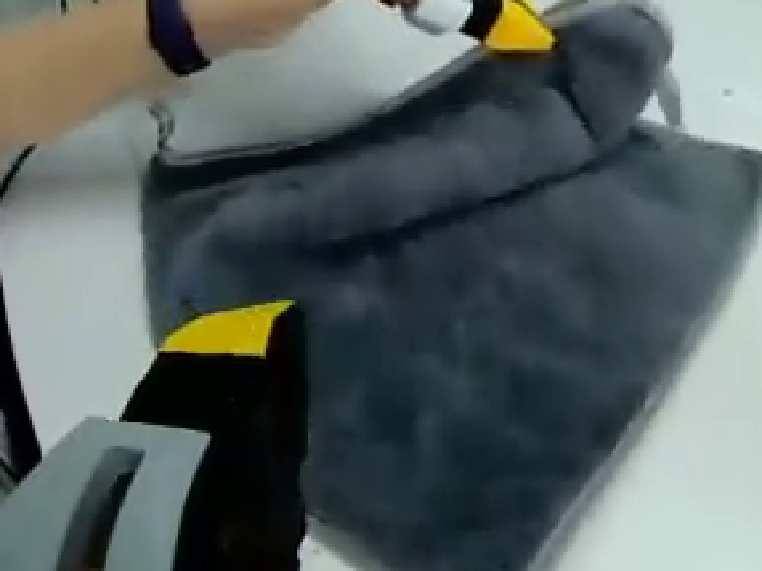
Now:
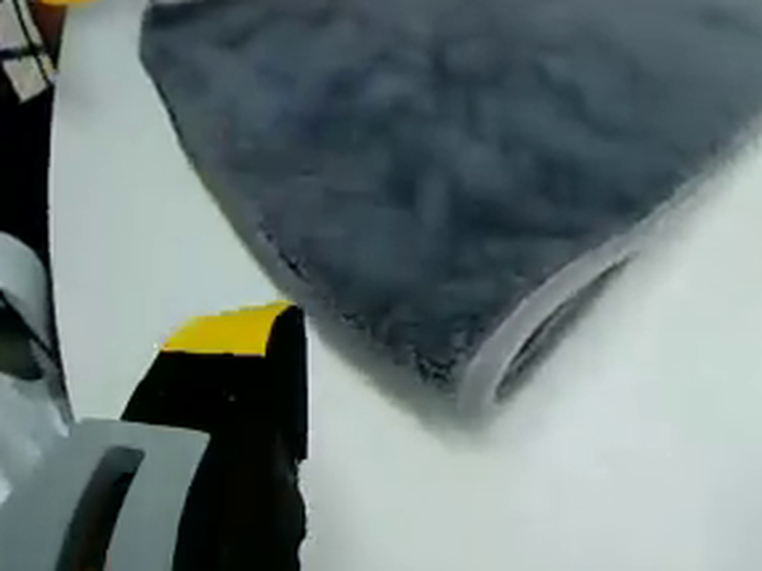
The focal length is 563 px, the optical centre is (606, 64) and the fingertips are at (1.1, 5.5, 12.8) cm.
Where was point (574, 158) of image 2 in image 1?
[547, 370]
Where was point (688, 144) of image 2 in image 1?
[651, 346]
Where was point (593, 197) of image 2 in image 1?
[572, 420]
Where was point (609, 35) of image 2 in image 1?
[561, 221]
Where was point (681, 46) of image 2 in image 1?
[628, 226]
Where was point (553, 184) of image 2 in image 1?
[531, 405]
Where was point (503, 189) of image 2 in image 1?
[483, 413]
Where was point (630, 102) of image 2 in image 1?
[590, 300]
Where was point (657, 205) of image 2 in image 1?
[630, 419]
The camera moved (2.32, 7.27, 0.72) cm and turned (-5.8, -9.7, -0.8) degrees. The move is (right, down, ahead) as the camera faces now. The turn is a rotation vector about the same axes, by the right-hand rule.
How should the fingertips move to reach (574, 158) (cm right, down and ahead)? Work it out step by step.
Match in image 1: (547, 370)
Lens distortion: too large to triangulate
Depth ≈ 21.7 cm
Right of the camera = (x − centre x) × depth ÷ focal length = (574 − 606) × 21.7 ÷ 563 = -1.2 cm
Down from the camera = (y − centre y) × depth ÷ focal length = (158 − 64) × 21.7 ÷ 563 = 3.6 cm
From the fingertips = (right, down, depth) − fingertips = (-1.2, 3.6, 21.7) − (1.1, 5.5, 12.8) = (-2.3, -1.9, 8.9) cm
Is that point where the fingertips would close? no
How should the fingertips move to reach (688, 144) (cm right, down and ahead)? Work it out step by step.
Match in image 1: (651, 346)
Lens distortion: too large to triangulate
Depth ≈ 23.4 cm
Right of the camera = (x − centre x) × depth ÷ focal length = (688 − 606) × 23.4 ÷ 563 = 3.4 cm
Down from the camera = (y − centre y) × depth ÷ focal length = (144 − 64) × 23.4 ÷ 563 = 3.3 cm
From the fingertips = (right, down, depth) − fingertips = (3.4, 3.3, 23.4) − (1.1, 5.5, 12.8) = (2.3, -2.2, 10.6) cm
Is that point where the fingertips would close? no
